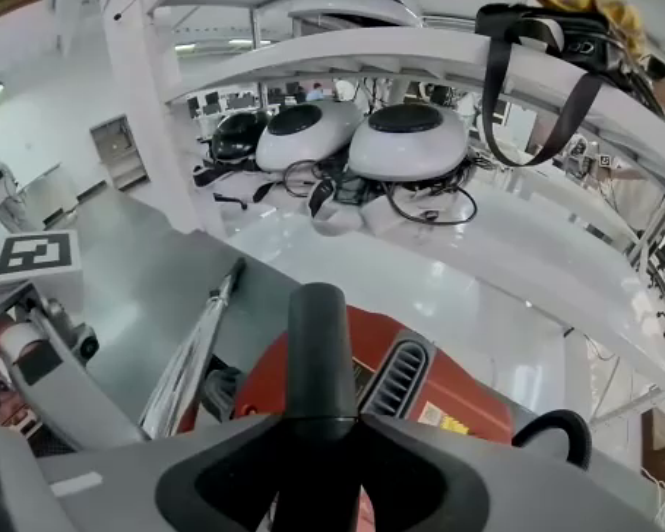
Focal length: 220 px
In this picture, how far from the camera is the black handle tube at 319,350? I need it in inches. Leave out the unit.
3.9
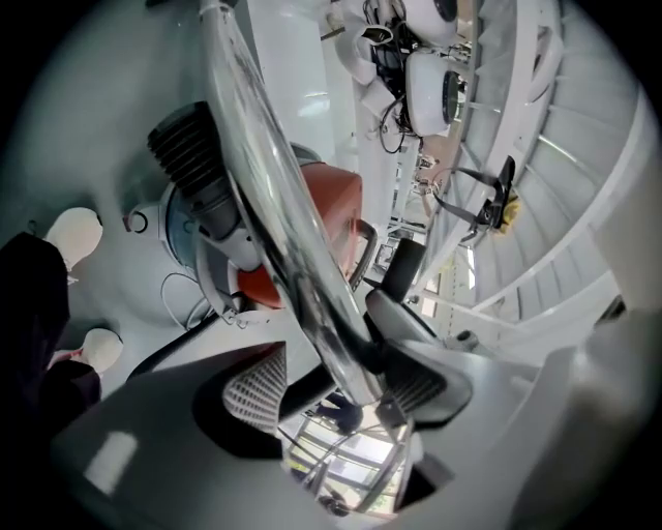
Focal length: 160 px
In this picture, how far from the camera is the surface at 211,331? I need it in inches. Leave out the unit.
18.3
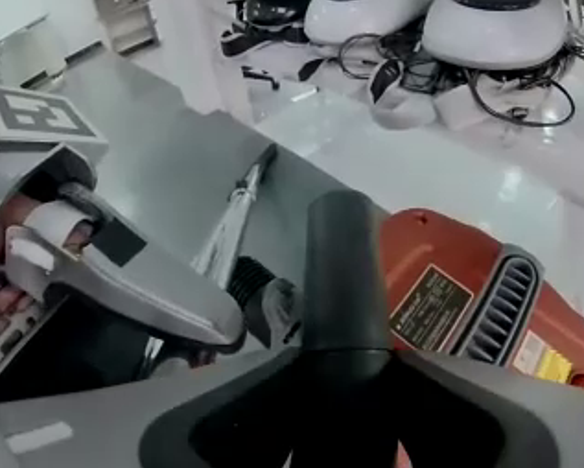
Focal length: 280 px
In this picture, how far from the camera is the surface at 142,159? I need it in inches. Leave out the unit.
44.4
